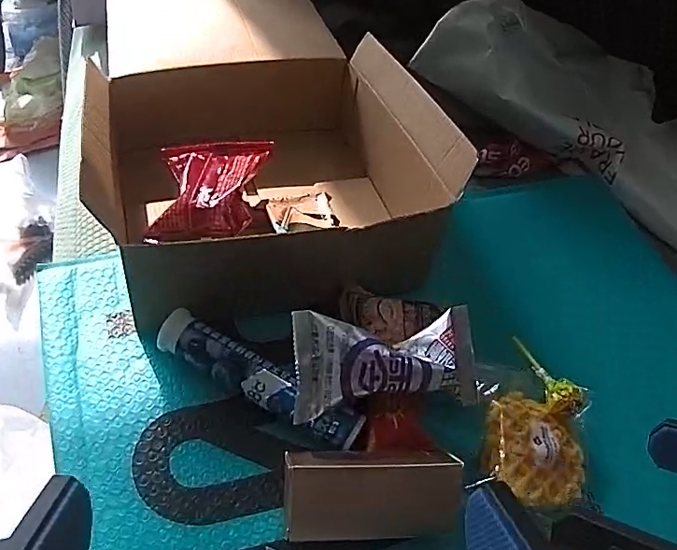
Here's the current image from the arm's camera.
depth from camera for the red snack bag at (216, 186)
Answer:
17.7 in
Next: depth of the point at (145, 186) minus depth of the yellow netted sweet at (538, 447).
Answer:
6.1 in
What distance separates the silver-and-purple wrapper at (384, 368) from the camera?
Answer:
12.8 in
Give me the direct distance from the silver-and-purple wrapper at (384, 368) to the point at (641, 67).
Answer:
20.1 in
Straight-line distance, the white plastic bag at (585, 120) to the red snack bag at (216, 186)?
Answer:
16.0 in
Less than 40 in between the lens and the point at (641, 67)? Yes or no?
Answer:
Yes
Estimate, in the real 3D scene, the distance from the small brown packet at (300, 211) to the red packet at (398, 429).
Answer:
8.0 in
